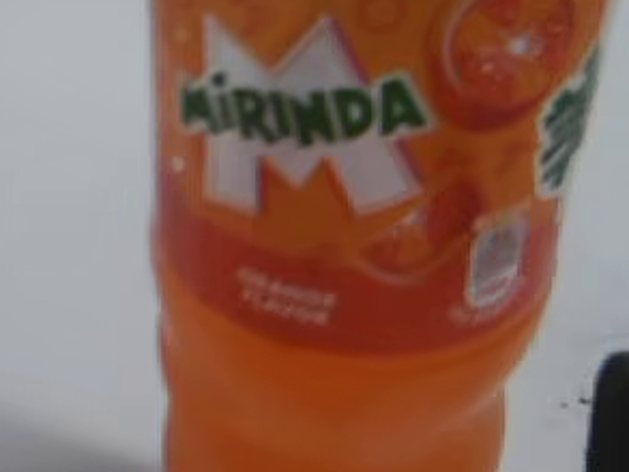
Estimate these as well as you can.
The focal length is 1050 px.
Prompt: I need to know which is nearer the camera, point x=567, y=387 or point x=350, y=200.
Options: point x=350, y=200 | point x=567, y=387
Response: point x=350, y=200

Prompt: Is point x=114, y=37 nearer to the camera than point x=22, y=451, or the other way round?
Options: point x=114, y=37 | point x=22, y=451
Response: point x=22, y=451

Prompt: Compute the depth of point x=602, y=320 in camera coordinates.
Options: 54.7 centimetres | 30.4 centimetres
Response: 30.4 centimetres

